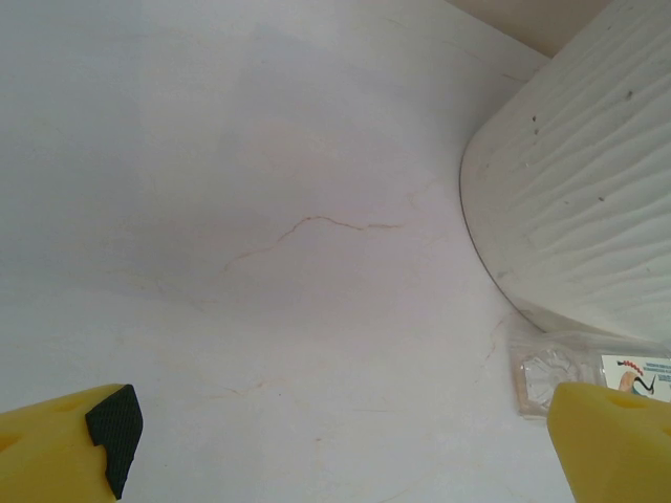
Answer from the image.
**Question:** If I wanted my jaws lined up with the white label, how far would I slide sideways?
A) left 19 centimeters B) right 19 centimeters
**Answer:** B

